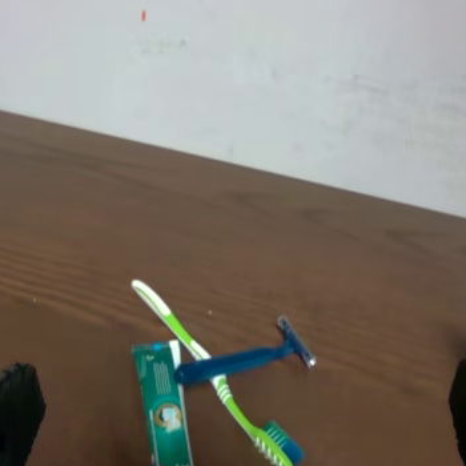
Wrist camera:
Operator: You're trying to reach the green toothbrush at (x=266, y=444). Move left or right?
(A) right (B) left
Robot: (A) right
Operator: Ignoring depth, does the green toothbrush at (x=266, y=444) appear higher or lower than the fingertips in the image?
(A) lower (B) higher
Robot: (A) lower
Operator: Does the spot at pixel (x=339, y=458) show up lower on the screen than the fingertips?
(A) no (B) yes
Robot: (B) yes
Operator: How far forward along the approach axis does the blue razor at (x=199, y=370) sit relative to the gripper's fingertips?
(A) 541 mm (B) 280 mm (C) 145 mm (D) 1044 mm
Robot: (C) 145 mm
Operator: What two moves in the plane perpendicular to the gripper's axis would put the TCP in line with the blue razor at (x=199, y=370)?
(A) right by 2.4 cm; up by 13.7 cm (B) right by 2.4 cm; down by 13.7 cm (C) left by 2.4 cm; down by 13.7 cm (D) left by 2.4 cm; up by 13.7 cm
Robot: (C) left by 2.4 cm; down by 13.7 cm
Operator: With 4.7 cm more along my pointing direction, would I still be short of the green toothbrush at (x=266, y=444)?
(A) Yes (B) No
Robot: (A) Yes
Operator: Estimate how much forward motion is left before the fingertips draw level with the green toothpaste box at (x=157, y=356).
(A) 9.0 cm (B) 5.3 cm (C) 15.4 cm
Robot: (C) 15.4 cm
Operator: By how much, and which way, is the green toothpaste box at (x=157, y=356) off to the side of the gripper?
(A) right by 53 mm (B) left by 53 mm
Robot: (B) left by 53 mm
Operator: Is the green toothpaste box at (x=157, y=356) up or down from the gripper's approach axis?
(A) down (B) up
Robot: (A) down
